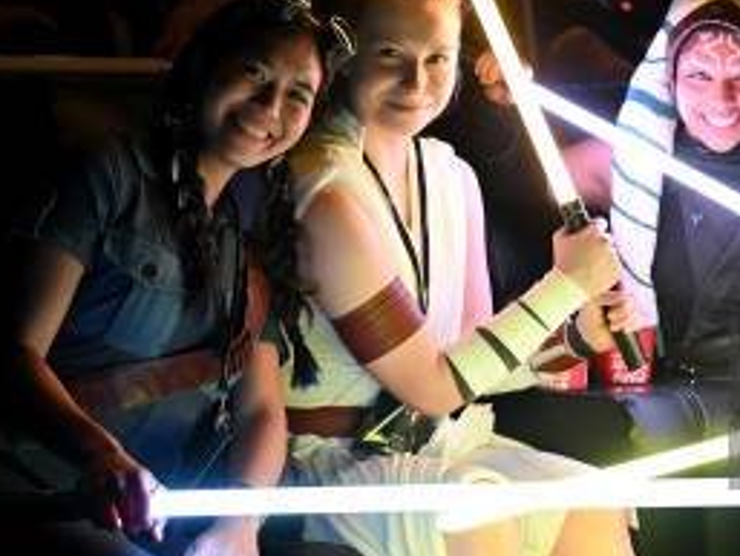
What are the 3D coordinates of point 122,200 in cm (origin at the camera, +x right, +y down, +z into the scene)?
(-43, -14, 273)

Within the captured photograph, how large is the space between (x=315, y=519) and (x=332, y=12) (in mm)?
1064

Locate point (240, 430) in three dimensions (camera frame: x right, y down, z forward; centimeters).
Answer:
(-24, 28, 288)

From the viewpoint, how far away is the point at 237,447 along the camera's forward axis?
2.86 m

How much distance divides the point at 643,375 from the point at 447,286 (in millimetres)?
540

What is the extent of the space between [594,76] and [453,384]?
131 cm

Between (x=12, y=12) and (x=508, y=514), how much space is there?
1.53 m

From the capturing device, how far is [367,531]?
2922mm

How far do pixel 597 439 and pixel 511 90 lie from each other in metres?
0.79

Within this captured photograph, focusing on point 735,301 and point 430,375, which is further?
point 735,301

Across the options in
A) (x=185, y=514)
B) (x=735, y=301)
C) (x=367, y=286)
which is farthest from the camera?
(x=735, y=301)

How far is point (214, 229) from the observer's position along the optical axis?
2829 millimetres

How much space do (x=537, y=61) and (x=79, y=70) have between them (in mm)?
1343

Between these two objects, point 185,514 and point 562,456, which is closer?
point 185,514

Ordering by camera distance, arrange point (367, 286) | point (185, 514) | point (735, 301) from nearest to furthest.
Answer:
1. point (185, 514)
2. point (367, 286)
3. point (735, 301)

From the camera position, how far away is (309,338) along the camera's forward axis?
3.05 meters

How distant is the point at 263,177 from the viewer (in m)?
3.01

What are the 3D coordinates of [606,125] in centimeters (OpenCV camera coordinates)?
(55, -36, 352)

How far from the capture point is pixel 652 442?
3.30 m

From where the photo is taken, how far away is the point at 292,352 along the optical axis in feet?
9.92

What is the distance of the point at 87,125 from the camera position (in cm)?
315

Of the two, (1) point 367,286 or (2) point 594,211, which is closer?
(1) point 367,286

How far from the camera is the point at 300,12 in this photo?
9.28 ft
